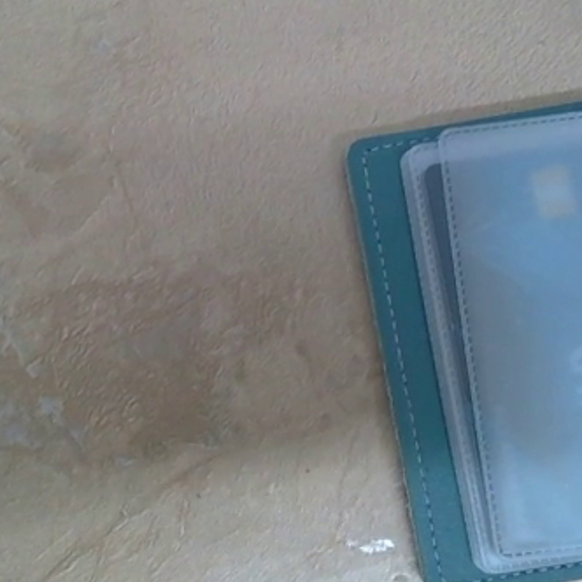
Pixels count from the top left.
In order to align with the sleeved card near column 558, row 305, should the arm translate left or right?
right

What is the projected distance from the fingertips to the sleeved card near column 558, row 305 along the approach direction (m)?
0.058

